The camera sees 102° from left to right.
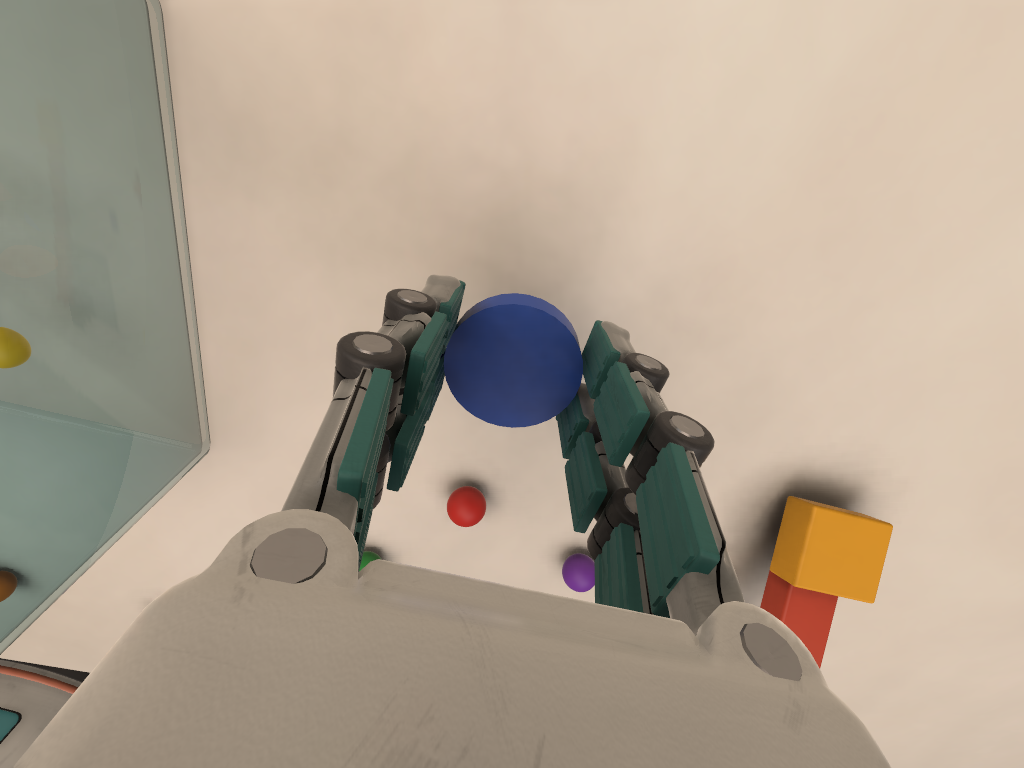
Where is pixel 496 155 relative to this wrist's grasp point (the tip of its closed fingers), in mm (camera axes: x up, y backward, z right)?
(98, -33, -7)

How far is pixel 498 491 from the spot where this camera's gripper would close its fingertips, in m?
0.153

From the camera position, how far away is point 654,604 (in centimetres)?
7.7

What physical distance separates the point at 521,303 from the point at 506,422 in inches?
1.95

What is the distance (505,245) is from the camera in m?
0.201

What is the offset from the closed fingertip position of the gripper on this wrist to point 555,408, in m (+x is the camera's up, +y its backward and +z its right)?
(-0.011, -0.014, 0.017)

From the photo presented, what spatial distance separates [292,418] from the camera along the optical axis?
10.11 inches

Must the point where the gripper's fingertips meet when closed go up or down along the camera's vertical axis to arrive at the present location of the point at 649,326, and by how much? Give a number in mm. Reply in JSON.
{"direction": "up", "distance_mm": 29}

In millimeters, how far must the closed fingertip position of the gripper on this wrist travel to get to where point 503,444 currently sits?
120

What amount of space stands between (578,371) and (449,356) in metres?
0.048

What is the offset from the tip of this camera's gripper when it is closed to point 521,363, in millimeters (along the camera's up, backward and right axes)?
(6, -5, 3)

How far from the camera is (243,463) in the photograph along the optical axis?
10.90 inches

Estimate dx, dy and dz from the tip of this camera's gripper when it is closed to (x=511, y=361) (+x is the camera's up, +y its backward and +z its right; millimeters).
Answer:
(7, -4, -1)

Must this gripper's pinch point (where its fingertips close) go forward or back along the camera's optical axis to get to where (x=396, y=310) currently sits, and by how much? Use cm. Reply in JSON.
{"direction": "back", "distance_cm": 3.1}

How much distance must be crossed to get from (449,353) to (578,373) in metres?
0.048

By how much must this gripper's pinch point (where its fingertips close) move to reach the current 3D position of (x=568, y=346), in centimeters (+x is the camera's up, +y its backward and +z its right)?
(1.2, 0.0, 2.0)

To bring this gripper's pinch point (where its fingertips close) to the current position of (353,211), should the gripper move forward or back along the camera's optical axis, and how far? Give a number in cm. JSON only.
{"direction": "forward", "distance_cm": 4.6}

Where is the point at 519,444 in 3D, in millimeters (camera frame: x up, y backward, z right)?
(-38, -262, 5)

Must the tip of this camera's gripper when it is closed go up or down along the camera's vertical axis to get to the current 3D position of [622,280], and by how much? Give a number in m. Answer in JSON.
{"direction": "up", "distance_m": 0.050}

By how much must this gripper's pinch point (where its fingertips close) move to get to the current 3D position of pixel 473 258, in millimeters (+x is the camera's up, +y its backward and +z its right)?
(60, -55, -19)
